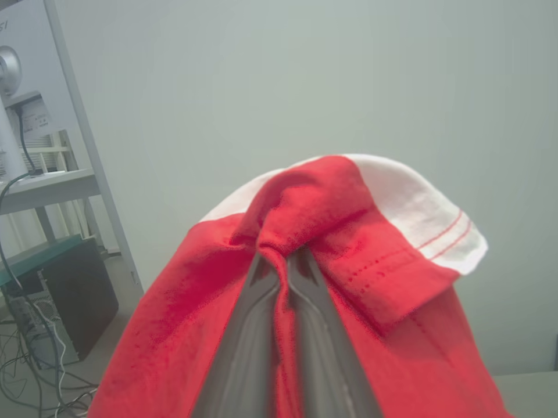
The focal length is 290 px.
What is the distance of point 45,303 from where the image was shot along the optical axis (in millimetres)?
1112

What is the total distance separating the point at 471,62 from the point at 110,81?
66.6 centimetres

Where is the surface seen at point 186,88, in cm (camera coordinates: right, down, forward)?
(-17.6, -23.1, 56.1)

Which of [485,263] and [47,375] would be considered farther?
[47,375]

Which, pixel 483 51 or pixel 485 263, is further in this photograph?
pixel 485 263

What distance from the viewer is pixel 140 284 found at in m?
0.679

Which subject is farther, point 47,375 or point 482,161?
point 47,375

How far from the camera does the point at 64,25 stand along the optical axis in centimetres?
55.5

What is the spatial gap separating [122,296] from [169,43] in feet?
5.856

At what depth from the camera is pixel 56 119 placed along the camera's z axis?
0.730m

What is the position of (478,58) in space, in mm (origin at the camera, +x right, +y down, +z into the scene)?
(340, -257, 476)

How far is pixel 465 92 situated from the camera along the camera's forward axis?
19.29 inches

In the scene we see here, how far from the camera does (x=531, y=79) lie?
0.468m

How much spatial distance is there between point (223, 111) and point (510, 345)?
2.545ft

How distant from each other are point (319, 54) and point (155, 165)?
38.9cm

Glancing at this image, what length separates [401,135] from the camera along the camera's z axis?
1.719 feet

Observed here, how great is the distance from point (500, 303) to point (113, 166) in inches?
33.98

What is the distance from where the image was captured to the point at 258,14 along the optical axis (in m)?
0.509

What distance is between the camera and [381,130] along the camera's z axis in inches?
20.76

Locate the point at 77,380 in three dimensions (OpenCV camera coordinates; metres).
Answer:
(-0.786, 0.669, 1.074)

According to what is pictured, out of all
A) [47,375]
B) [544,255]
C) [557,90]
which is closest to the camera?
[557,90]

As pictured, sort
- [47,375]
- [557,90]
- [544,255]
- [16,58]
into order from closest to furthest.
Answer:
[557,90] → [544,255] → [16,58] → [47,375]

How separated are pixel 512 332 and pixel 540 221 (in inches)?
9.66
